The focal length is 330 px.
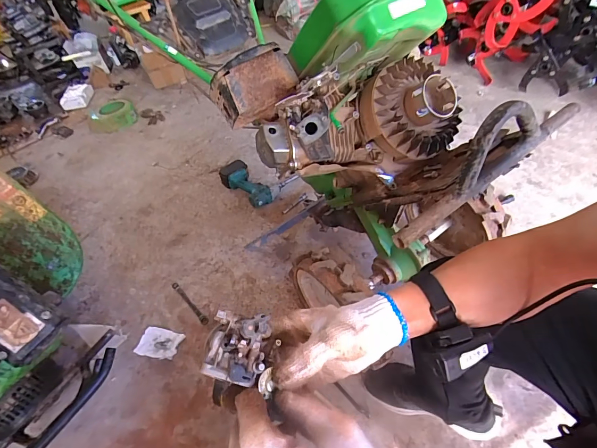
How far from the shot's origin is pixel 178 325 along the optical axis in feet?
3.360

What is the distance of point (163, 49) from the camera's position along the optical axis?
1.046 meters

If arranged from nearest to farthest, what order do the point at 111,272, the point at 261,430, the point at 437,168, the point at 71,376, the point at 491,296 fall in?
the point at 261,430
the point at 491,296
the point at 437,168
the point at 71,376
the point at 111,272

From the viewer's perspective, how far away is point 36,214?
2.959 ft

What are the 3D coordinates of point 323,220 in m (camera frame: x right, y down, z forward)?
(0.083, -0.011, 1.093)

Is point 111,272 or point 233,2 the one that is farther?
point 111,272

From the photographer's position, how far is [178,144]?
1.834m

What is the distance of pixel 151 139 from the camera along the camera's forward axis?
76.24 inches

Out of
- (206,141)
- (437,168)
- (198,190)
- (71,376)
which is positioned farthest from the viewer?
(206,141)

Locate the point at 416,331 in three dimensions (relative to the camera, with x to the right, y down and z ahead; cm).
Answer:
(12.9, 11.8, 36.6)

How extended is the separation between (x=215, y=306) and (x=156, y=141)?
1.249 m

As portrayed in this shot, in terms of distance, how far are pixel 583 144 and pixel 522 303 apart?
1.362 meters

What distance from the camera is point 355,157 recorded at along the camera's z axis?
2.004 ft

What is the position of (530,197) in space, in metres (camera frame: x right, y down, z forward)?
(0.820, -0.095, 1.181)

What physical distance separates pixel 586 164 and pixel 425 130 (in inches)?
43.59

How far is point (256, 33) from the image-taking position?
3.727 feet

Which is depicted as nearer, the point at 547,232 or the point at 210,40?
the point at 547,232

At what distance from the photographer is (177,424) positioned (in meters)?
0.818

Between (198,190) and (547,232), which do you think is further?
(198,190)

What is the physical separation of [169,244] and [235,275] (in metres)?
0.339

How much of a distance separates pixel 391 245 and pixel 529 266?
0.473 metres

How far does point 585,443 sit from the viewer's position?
0.411 metres

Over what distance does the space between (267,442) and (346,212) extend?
2.384ft
